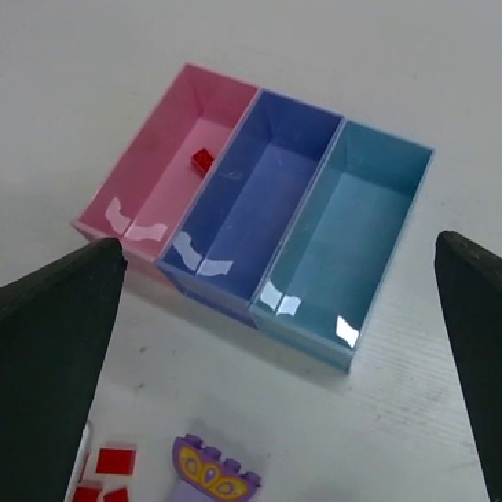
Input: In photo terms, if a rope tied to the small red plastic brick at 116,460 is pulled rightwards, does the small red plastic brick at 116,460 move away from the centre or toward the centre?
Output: Toward the centre
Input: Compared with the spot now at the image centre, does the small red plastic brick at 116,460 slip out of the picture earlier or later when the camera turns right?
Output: Earlier
